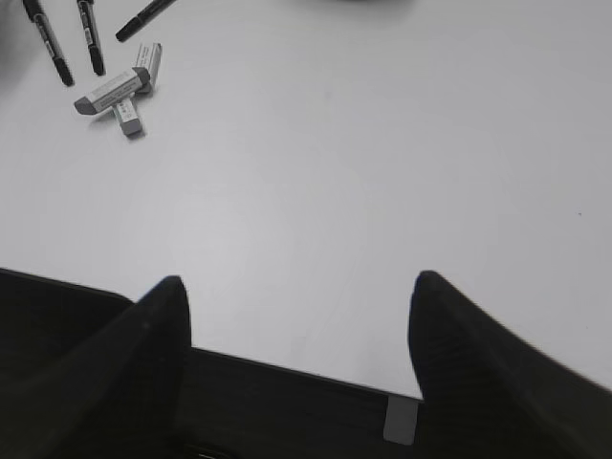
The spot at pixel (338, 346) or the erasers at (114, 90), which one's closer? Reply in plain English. It's the spot at pixel (338, 346).
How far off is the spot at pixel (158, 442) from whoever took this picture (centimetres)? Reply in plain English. I'd estimate 9.7 centimetres.
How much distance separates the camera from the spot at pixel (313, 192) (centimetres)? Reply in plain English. 37.3 centimetres from the camera.
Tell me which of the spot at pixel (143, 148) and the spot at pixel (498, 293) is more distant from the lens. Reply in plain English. It would be the spot at pixel (143, 148).
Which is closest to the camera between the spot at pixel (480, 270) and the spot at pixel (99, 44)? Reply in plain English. It's the spot at pixel (480, 270).
